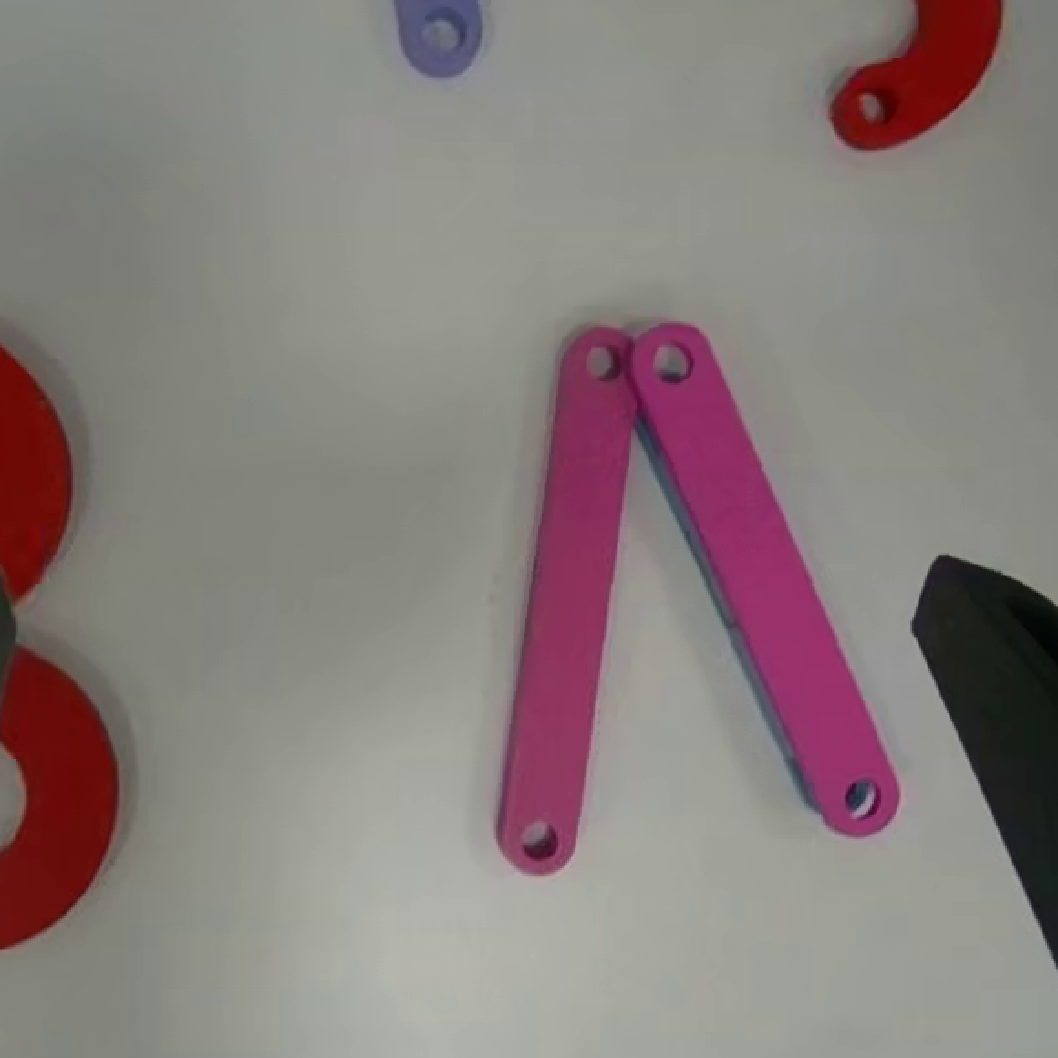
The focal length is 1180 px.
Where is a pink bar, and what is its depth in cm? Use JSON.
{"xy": [699, 435], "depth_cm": 27.8}
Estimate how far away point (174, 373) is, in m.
0.273
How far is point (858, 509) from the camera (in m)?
0.291
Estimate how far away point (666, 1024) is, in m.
0.292
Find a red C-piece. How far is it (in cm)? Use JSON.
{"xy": [902, 93], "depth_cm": 28.2}
